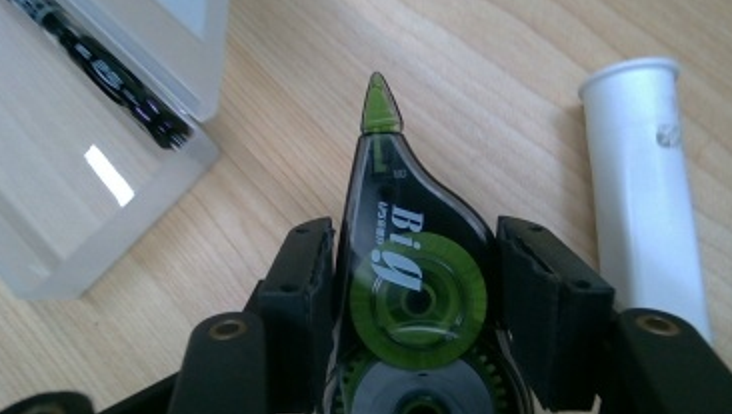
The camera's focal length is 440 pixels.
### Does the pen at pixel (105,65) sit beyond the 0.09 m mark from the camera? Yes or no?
yes

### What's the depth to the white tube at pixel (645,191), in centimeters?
11.3 cm

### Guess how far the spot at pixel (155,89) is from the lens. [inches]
6.2 in

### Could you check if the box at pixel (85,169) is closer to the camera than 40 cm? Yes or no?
yes

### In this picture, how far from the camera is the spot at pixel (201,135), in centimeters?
15.2 cm

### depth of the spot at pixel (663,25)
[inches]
5.8 in

